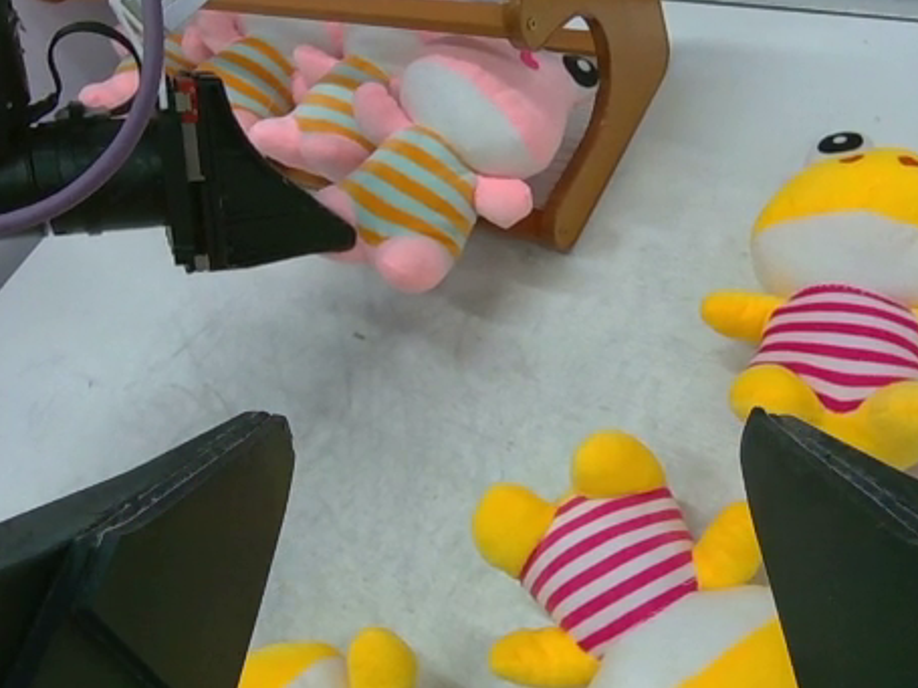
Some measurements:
Question: Would you say the pink toy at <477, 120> sits to the right of the claw? Yes or no?
Answer: no

Question: Quick one: left or right to back the gripper off from the pink-striped shirt at <612, 561>?
Answer: left

Question: relative to the pink toy, is the pink-striped shirt at <612, 561> down or up in the photo
Answer: down

